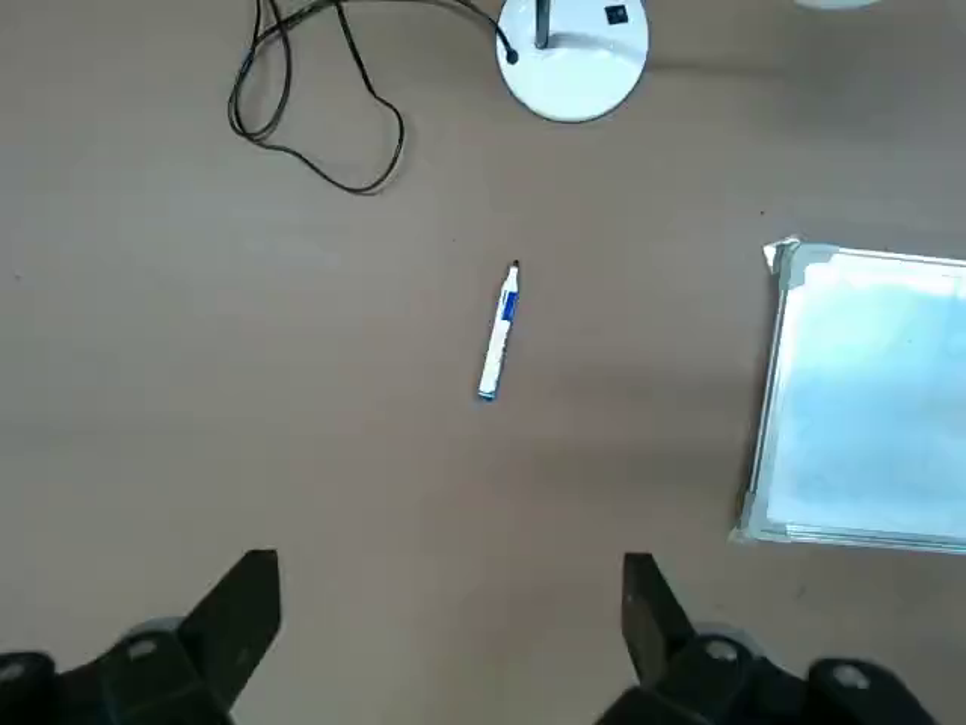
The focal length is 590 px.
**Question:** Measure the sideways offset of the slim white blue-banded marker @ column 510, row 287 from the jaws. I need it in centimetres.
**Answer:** 2.5 centimetres to the right

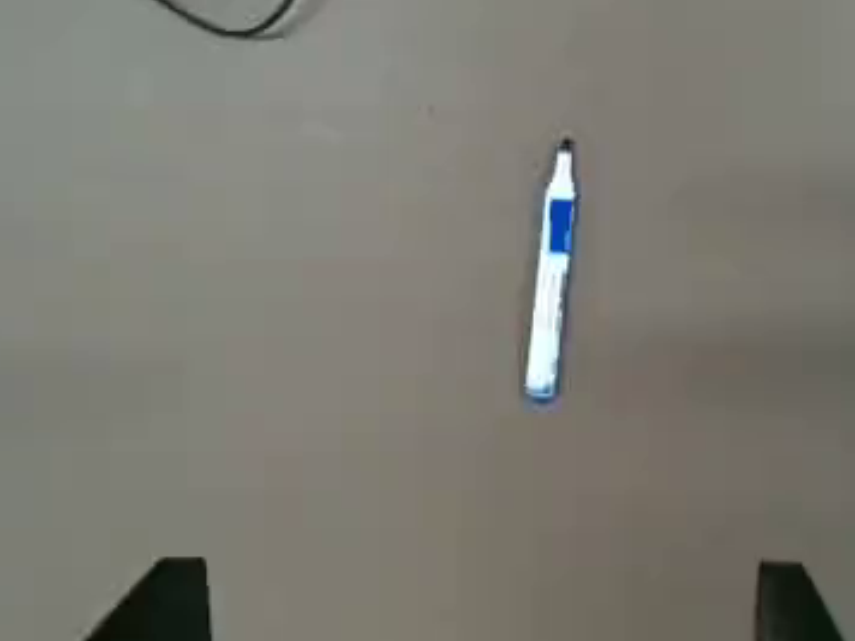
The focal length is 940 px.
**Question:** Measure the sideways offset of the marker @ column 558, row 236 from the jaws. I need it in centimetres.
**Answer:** 1.3 centimetres to the right

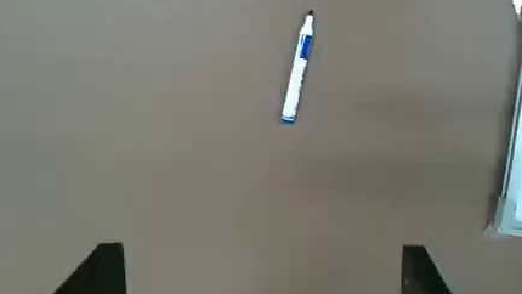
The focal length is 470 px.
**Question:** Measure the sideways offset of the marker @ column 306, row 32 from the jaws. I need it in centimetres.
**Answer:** 1.9 centimetres to the right

